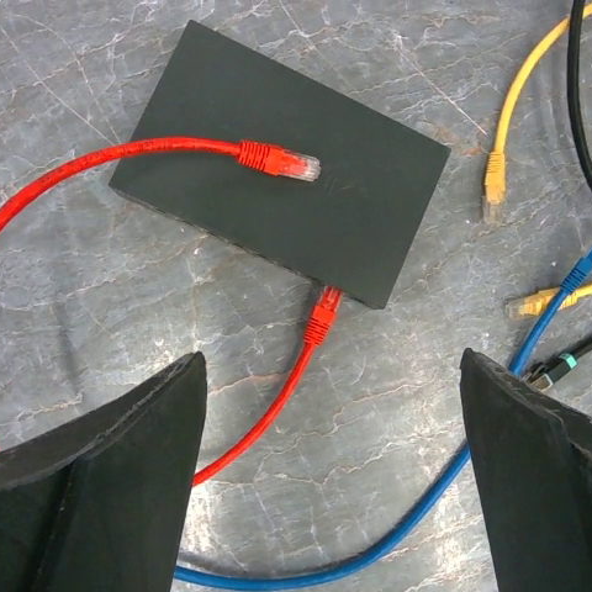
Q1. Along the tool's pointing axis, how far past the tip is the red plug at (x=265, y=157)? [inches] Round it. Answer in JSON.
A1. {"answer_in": 6}

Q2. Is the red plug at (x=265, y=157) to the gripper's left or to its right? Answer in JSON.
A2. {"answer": "left"}

